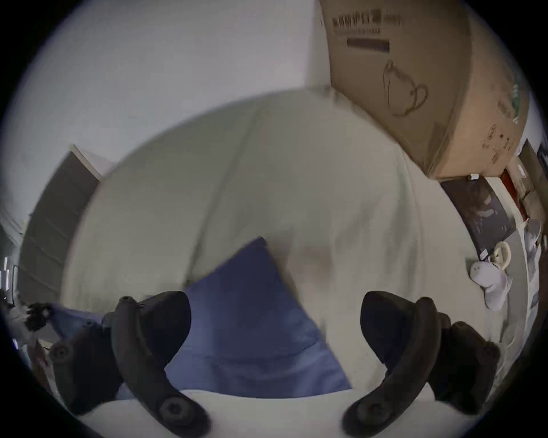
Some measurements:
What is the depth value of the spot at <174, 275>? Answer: 0.190 m.
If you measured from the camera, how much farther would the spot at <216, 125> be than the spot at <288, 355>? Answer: 0.301 m.
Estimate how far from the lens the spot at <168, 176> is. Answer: 0.327 m.
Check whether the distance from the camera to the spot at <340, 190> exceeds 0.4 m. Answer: No.
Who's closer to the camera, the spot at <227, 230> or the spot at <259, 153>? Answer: The spot at <227, 230>.
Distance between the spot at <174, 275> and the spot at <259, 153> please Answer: 0.252 m.
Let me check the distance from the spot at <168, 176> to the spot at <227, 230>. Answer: 0.251 m.
